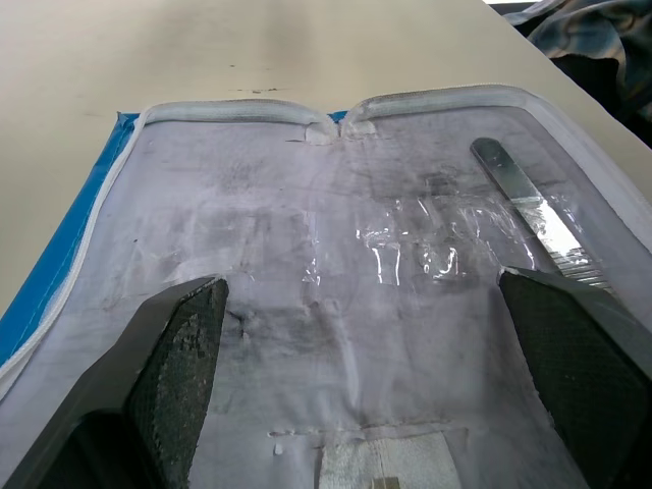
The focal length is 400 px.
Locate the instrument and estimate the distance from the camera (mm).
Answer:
(531,205), 125 mm

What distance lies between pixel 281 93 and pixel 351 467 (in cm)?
16.6

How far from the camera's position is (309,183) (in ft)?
0.44

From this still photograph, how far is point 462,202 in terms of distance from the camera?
12.7 centimetres

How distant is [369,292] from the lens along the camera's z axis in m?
0.10

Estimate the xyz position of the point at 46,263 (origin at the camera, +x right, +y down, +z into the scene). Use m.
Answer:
(-0.080, 0.005, 0.112)

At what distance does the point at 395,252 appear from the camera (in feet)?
0.37

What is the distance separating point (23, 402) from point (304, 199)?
88mm

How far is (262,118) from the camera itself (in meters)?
0.16

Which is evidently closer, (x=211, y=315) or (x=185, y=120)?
(x=211, y=315)

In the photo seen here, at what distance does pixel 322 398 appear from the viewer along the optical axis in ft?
0.29

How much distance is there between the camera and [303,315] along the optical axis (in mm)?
101

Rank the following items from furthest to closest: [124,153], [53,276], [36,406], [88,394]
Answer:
1. [124,153]
2. [53,276]
3. [36,406]
4. [88,394]

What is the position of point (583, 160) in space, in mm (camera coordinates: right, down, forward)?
(88, -29, 136)

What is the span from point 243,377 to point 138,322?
0.03 metres

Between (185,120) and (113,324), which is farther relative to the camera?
(185,120)

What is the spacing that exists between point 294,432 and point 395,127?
0.392 ft

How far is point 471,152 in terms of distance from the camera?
0.476 ft
